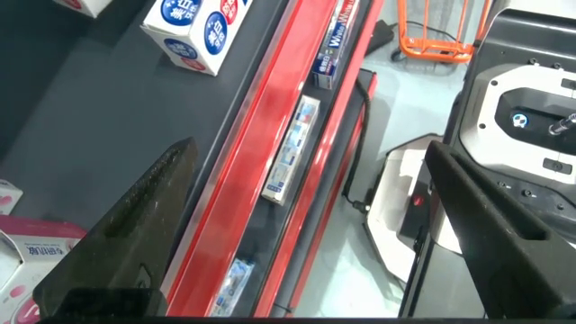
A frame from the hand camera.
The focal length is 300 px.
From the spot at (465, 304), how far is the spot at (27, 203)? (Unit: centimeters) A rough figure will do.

Roughly 39 centimeters.

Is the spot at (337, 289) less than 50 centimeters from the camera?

no

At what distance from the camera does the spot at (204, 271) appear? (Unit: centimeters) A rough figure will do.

Roughly 19 centimeters from the viewpoint.

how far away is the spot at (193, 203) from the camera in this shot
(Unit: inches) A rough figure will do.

8 inches or so.

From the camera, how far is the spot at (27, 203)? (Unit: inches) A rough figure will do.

8 inches or so.

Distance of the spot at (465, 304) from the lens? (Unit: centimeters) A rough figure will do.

About 29 centimeters.

